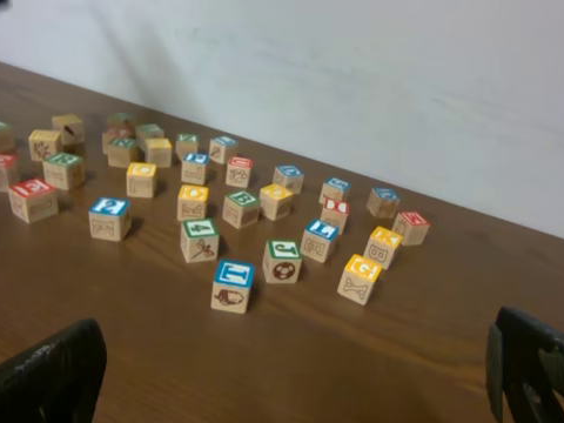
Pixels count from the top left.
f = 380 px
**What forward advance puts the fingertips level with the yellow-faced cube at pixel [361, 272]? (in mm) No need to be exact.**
230 mm

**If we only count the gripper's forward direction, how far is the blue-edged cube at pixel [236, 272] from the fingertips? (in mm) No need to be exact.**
199 mm

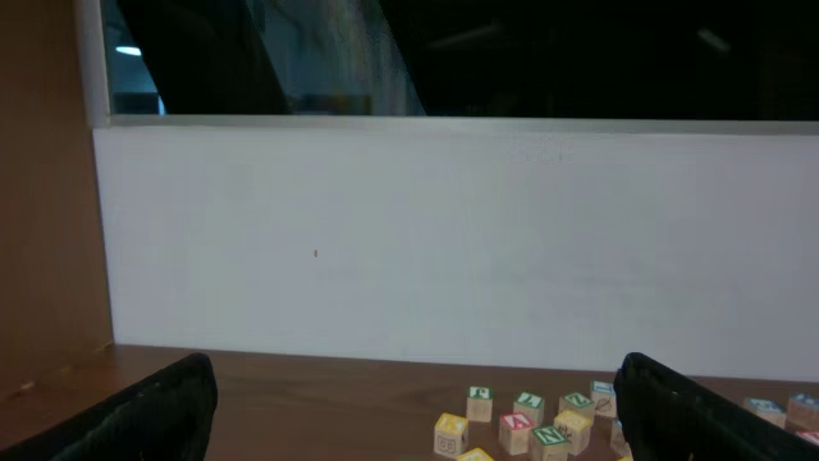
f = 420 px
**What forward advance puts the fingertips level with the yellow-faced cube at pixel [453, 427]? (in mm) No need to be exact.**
236 mm

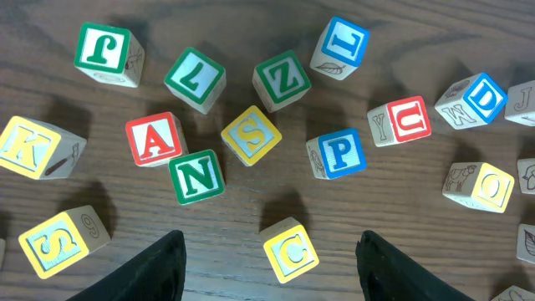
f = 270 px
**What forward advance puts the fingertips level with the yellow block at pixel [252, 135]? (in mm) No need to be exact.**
95 mm

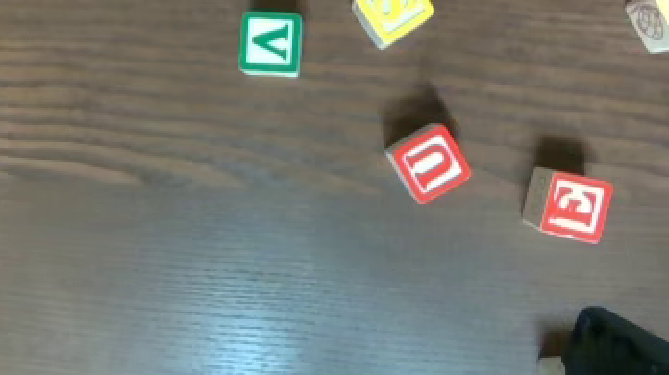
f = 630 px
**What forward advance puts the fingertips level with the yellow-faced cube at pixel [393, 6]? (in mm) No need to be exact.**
235 mm

